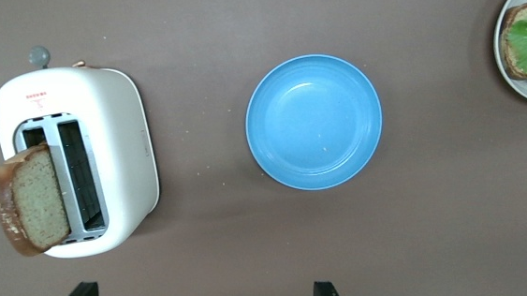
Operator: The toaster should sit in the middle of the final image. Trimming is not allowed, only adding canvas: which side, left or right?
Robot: left
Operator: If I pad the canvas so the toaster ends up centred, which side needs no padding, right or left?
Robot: right
